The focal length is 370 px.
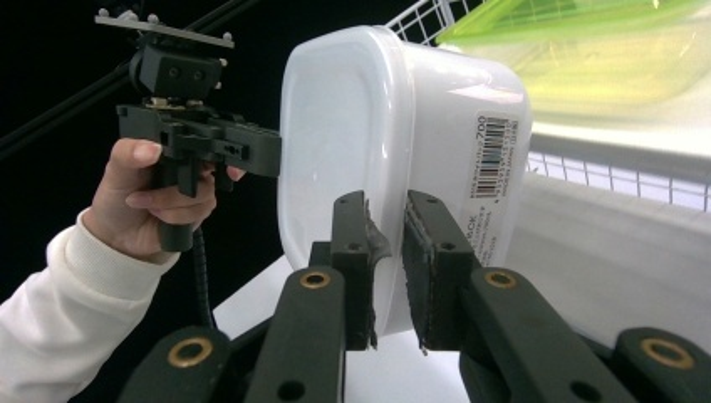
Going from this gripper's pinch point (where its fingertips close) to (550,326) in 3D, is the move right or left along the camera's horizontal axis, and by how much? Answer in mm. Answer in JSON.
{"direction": "right", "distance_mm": 22}

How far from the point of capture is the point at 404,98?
4.37 inches

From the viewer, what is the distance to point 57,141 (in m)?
0.949

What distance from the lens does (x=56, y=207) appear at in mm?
997

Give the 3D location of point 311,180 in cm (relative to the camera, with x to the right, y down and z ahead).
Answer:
(-2.2, -1.0, 18.6)

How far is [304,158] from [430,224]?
0.378ft

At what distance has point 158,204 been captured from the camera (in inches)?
10.29

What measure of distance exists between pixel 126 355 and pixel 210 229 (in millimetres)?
544

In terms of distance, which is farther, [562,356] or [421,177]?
[421,177]

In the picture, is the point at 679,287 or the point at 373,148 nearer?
the point at 373,148

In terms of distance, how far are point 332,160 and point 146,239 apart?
0.208 meters

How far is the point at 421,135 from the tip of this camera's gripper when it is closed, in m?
0.034

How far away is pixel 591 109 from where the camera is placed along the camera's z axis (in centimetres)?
19.4

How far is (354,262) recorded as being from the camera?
7.5 cm

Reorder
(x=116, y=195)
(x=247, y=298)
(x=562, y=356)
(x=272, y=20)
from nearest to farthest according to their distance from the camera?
(x=562, y=356)
(x=116, y=195)
(x=247, y=298)
(x=272, y=20)

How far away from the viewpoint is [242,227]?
1.260 metres

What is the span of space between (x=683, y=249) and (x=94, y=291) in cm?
48.8

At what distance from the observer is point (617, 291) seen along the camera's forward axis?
11.86 inches

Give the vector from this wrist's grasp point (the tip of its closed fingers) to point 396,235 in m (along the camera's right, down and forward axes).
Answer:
(0.005, 0.005, 0.010)

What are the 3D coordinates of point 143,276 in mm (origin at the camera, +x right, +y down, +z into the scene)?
(-181, 64, 310)

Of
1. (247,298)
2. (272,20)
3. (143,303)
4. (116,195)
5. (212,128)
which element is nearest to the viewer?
(212,128)

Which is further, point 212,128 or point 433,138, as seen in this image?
point 212,128

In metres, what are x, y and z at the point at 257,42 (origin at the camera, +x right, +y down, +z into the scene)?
(-0.295, -0.479, 1.100)

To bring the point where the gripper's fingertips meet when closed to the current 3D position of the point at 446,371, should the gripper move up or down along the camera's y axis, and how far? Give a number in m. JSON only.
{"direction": "down", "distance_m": 0.151}

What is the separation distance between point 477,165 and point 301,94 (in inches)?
3.77

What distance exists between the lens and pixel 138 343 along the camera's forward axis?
4.145ft
